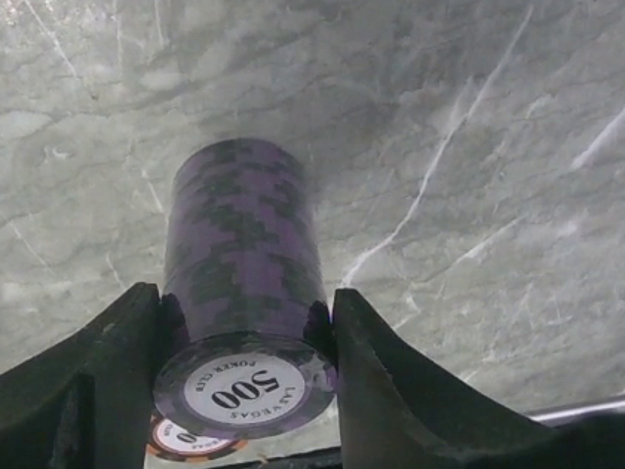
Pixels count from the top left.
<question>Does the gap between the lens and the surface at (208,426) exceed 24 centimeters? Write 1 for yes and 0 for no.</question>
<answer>0</answer>
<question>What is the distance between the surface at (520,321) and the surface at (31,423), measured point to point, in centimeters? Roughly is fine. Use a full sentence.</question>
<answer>Between the surface at (520,321) and the surface at (31,423), the distance is 21 centimeters.</answer>
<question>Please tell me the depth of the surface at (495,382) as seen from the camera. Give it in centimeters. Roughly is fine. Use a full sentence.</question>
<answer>The distance from the camera to the surface at (495,382) is 27 centimeters.</answer>
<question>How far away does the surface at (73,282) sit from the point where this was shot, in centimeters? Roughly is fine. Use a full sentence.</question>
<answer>The depth of the surface at (73,282) is 20 centimeters.</answer>
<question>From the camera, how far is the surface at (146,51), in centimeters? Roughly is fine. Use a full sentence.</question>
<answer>The surface at (146,51) is at a depth of 15 centimeters.</answer>
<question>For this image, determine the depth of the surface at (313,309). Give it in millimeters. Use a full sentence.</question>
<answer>The surface at (313,309) has a depth from the camera of 139 millimeters.</answer>
